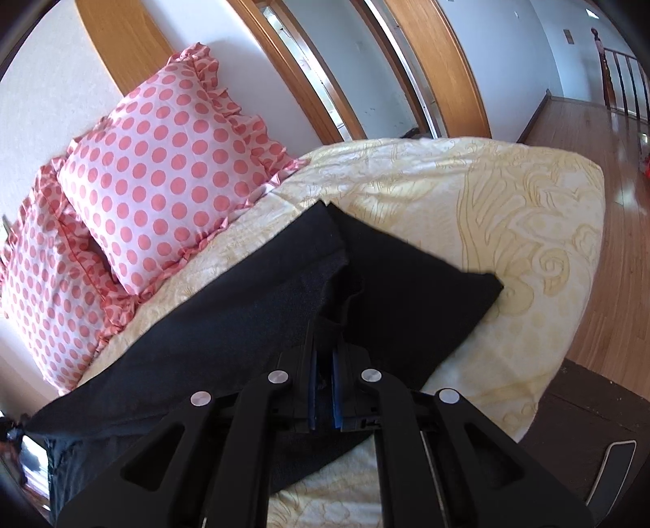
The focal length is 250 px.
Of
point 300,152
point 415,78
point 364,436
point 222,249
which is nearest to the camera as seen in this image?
point 364,436

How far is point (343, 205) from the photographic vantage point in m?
0.234

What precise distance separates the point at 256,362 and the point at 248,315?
0.039 m

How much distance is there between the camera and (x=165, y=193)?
1.144 ft

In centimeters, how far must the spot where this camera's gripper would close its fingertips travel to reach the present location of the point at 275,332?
3.9

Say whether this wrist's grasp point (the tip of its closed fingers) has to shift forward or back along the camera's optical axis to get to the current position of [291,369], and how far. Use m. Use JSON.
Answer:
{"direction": "back", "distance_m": 0.046}

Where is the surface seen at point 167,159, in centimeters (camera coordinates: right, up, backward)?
(-26.5, 17.8, -34.0)

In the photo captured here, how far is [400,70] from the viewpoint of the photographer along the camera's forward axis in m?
1.961

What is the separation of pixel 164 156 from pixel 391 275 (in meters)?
0.415

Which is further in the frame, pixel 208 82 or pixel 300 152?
pixel 300 152

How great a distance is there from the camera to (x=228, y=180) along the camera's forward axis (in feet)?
1.279

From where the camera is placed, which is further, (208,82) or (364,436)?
(208,82)

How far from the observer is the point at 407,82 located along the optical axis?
80.65 inches

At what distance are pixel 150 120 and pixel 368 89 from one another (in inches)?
99.54

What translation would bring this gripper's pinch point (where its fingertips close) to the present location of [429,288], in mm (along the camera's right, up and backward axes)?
(52, 24, 10)

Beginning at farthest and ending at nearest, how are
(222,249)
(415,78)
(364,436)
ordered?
(415,78), (222,249), (364,436)

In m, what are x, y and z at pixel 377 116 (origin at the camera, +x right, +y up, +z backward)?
(0.577, 1.591, -2.331)

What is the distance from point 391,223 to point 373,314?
3.20 inches

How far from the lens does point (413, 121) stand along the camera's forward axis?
2.472 meters

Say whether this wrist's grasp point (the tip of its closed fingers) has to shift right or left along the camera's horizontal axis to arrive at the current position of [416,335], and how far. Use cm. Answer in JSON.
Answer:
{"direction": "right", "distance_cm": 4.1}

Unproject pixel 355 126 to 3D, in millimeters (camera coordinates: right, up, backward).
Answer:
(326, 1429, -2305)

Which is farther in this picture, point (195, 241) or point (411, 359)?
point (195, 241)

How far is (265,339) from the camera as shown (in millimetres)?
151

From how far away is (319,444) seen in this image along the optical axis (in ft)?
0.285

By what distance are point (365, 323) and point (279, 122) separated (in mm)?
593

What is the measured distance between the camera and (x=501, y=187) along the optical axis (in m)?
0.144

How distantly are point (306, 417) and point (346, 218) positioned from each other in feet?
0.536
